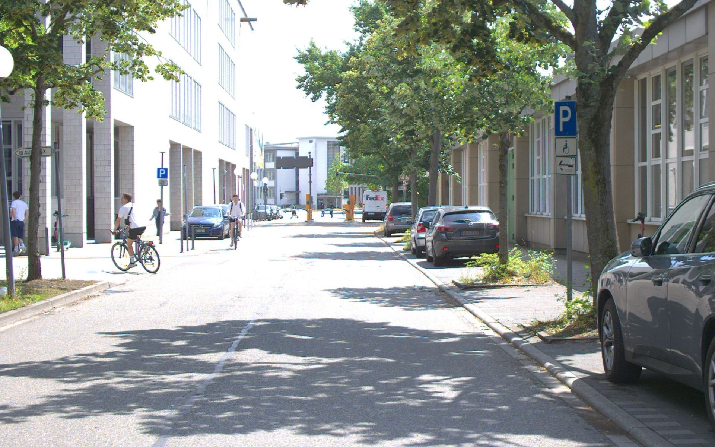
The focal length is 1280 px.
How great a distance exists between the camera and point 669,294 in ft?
29.8

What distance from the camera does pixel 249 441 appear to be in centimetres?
828

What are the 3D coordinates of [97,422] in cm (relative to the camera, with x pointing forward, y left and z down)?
(900, 182, 143)

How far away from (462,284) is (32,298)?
8.69 m

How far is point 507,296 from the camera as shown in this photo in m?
21.0

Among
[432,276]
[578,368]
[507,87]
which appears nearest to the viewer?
[578,368]

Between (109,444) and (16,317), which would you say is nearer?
(109,444)

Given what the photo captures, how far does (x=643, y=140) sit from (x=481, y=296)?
26.5 ft

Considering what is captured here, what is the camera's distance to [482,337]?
591 inches

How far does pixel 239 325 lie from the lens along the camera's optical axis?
639 inches

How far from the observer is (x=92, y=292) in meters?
22.2

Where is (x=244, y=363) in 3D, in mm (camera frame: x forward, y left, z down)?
(12282, 1069, 1378)

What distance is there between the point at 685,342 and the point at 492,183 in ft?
161

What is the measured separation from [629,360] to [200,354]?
4.68 m

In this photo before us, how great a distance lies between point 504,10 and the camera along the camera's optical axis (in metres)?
17.4

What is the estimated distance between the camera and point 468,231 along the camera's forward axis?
30596mm

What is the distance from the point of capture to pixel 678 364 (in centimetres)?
953

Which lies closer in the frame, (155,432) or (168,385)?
(155,432)

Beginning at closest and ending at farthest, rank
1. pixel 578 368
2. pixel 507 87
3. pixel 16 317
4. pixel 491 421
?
1. pixel 491 421
2. pixel 578 368
3. pixel 16 317
4. pixel 507 87

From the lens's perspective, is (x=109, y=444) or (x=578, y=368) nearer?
(x=109, y=444)

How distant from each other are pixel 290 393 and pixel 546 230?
31.3 meters

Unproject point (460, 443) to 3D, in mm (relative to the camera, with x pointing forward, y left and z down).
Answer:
(8277, -682, 1449)

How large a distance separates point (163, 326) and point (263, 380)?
551cm
